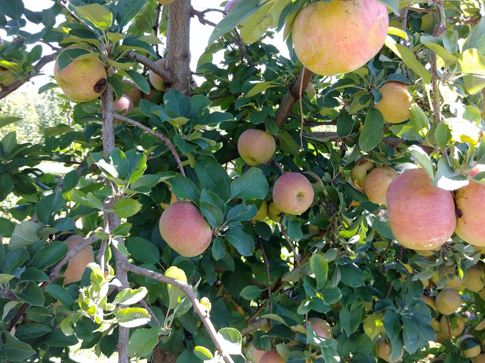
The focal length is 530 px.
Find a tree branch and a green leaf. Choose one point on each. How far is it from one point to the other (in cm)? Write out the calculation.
Tree branch: pixel (156, 135), depth ≈ 84.4 cm
Green leaf: pixel (371, 130), depth ≈ 88.0 cm
Offset across the image ≈ 35.4 cm
Depth offset = 88.0 − 84.4 = 3.6 cm
Distance = √(offset across the image² + depth offset²) = √(35.4² + 3.6²) = 35.6 cm
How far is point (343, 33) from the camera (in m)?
0.603
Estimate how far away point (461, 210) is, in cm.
63.7
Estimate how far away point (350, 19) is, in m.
0.600
